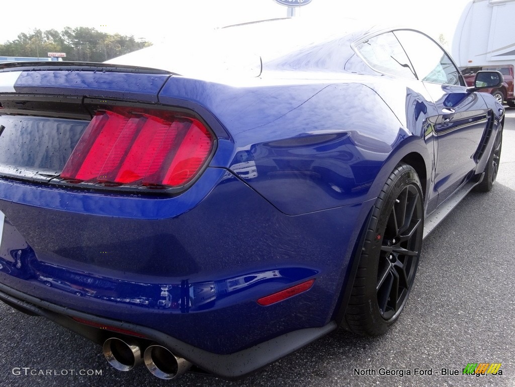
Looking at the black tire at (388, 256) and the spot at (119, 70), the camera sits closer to the spot at (119, 70).
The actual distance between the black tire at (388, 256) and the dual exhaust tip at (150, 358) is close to three feet.
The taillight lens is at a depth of six feet.
